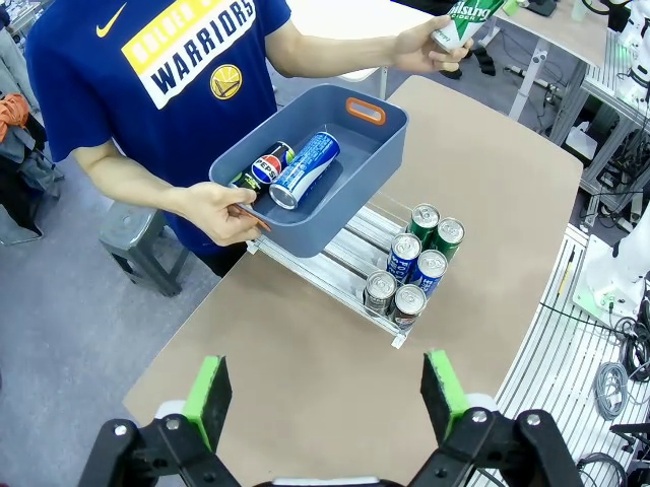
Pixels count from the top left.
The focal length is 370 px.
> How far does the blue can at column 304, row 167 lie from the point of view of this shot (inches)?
Its depth is about 20.9 inches.
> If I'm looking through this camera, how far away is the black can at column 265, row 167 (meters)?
About 0.539 meters.
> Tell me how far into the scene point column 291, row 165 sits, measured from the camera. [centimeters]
About 53.4 centimeters from the camera.
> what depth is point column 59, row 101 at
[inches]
That's 15.9 inches.
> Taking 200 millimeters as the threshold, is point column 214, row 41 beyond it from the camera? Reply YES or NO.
YES
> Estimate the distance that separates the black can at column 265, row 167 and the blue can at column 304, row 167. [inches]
2.4 inches
